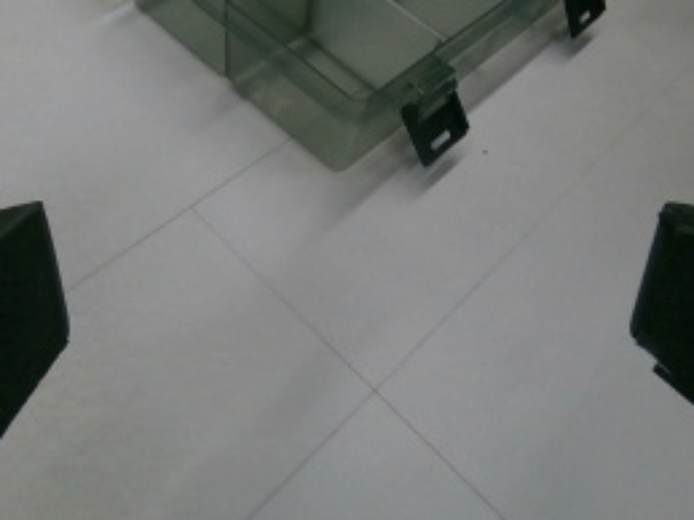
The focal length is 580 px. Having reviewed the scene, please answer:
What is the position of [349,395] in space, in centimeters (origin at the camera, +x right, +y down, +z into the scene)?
(0.1, 4.4, 18.8)

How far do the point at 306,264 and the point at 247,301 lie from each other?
1.02 inches

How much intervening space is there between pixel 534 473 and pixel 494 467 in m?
0.01

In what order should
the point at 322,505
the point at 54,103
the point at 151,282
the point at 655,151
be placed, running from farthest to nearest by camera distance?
the point at 655,151 → the point at 54,103 → the point at 151,282 → the point at 322,505

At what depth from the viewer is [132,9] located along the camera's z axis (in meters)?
0.25

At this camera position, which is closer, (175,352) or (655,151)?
(175,352)

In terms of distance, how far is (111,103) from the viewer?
8.93 inches

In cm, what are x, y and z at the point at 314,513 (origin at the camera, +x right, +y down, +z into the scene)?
(-1.0, 7.5, 16.9)

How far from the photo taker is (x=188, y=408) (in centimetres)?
17.6

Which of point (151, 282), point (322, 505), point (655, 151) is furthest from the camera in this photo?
point (655, 151)

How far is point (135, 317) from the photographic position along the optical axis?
187 mm

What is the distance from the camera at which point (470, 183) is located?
24.0cm

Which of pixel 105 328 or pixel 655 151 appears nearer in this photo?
pixel 105 328

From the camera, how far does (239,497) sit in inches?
6.56

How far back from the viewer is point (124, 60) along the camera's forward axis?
238mm

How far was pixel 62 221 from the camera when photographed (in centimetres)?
19.8

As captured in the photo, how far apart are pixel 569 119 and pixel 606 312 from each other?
0.09 metres

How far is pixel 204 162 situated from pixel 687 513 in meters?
0.20

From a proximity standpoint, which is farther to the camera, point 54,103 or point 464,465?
point 54,103

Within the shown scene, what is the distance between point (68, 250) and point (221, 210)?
0.180ft

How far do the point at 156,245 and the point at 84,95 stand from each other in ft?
0.25

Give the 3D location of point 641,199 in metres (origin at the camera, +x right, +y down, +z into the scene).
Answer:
(0.123, -0.025, 0.253)

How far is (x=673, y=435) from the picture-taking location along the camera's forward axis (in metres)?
0.20
